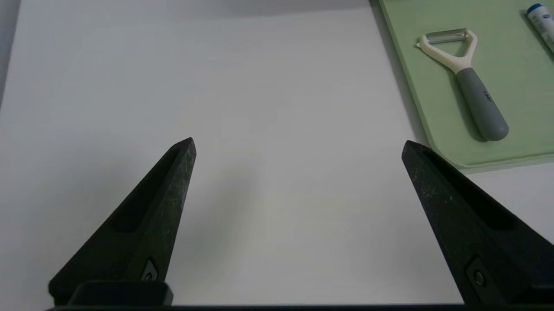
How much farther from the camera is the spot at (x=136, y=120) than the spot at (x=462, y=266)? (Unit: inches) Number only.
7.8

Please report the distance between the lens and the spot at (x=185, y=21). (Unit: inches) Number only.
12.9

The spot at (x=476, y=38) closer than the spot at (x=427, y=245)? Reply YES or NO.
NO.

